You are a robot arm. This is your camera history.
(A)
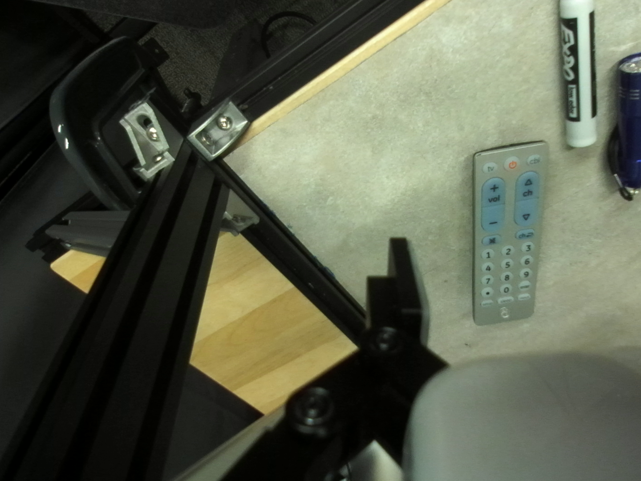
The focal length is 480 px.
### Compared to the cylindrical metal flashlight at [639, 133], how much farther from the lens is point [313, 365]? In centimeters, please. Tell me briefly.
Point [313, 365] is 15.1 cm farther back.

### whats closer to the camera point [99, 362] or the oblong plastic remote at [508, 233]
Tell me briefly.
It looks like point [99, 362] is nearer.

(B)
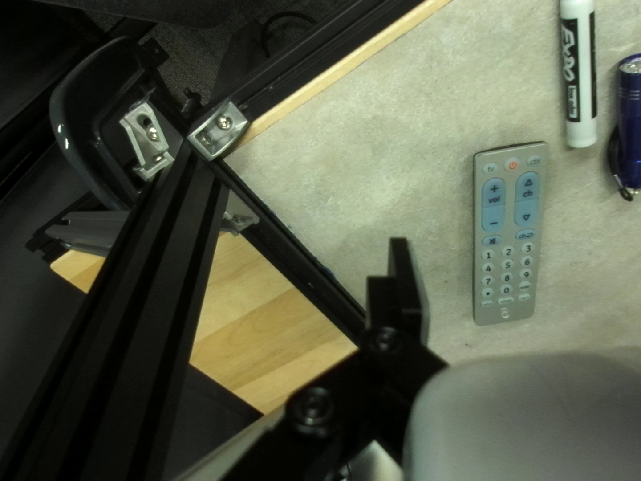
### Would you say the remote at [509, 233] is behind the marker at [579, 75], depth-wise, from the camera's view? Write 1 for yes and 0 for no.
1

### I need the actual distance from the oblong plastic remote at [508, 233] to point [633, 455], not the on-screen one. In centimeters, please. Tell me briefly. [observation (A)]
About 28.4 cm.

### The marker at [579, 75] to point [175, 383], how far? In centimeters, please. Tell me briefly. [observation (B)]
Straight line: 26.9 cm.

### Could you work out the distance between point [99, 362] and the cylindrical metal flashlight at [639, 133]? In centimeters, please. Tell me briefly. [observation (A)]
Straight line: 32.1 cm.

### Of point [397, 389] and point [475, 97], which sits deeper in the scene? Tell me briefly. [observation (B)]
Point [475, 97], it's more distant.

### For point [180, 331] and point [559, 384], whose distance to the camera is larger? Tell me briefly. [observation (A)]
Point [180, 331] is farther.

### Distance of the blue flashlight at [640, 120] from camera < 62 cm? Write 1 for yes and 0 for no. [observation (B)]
1

